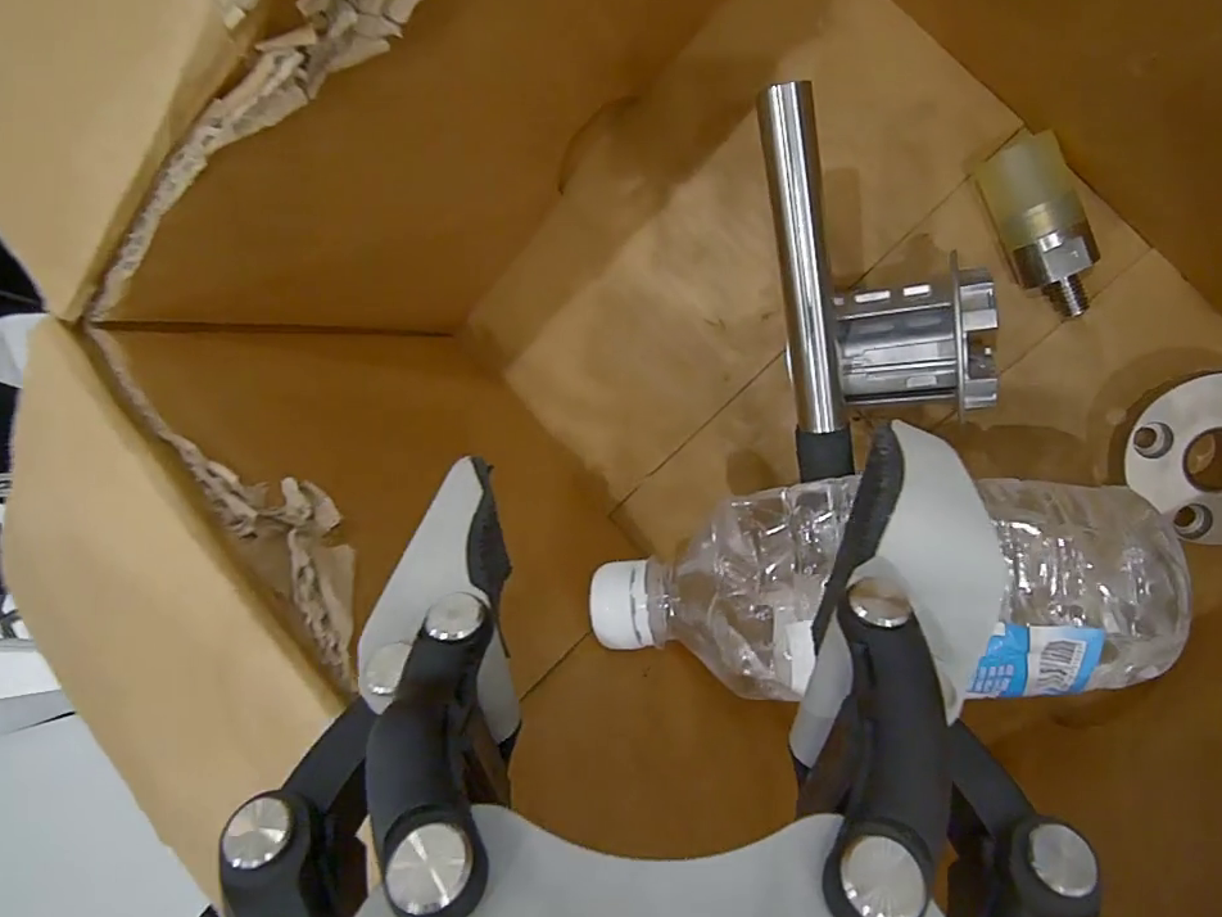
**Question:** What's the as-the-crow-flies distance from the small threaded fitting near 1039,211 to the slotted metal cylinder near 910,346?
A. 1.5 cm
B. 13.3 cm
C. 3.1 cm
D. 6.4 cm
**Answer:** D

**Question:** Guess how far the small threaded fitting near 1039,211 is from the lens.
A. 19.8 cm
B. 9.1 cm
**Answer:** A

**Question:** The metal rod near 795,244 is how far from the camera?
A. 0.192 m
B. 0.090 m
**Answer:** A

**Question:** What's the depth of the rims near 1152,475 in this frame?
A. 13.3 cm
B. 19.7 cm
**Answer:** B

